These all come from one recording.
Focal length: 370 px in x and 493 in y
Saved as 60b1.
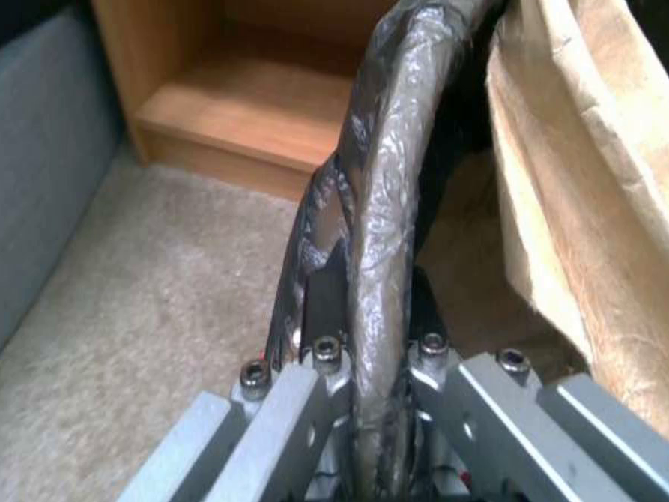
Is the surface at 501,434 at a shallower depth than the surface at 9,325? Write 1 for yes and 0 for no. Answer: 1
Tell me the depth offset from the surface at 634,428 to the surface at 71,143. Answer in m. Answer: approx. 0.363 m
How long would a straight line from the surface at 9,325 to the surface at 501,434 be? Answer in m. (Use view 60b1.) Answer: approx. 0.497 m
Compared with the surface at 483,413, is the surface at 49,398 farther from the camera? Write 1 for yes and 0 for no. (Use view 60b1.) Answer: 1
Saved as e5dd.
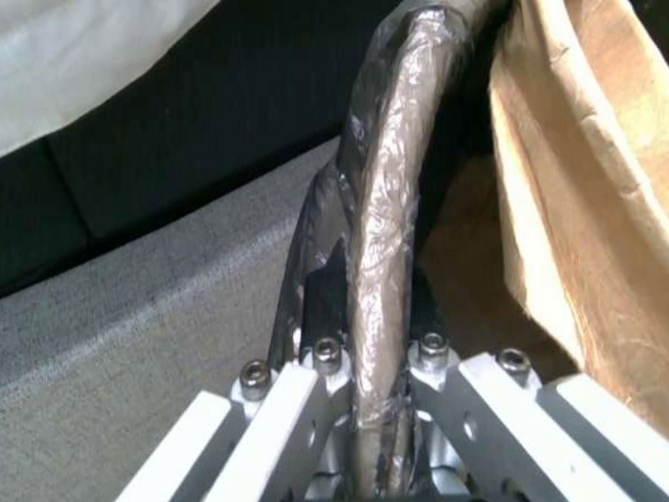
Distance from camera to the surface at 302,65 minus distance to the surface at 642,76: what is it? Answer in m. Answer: approx. 0.141 m
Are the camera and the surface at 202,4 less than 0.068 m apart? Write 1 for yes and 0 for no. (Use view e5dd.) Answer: 0
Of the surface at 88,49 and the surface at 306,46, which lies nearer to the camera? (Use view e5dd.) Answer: the surface at 88,49
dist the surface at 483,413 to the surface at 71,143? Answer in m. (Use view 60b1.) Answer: approx. 0.519 m
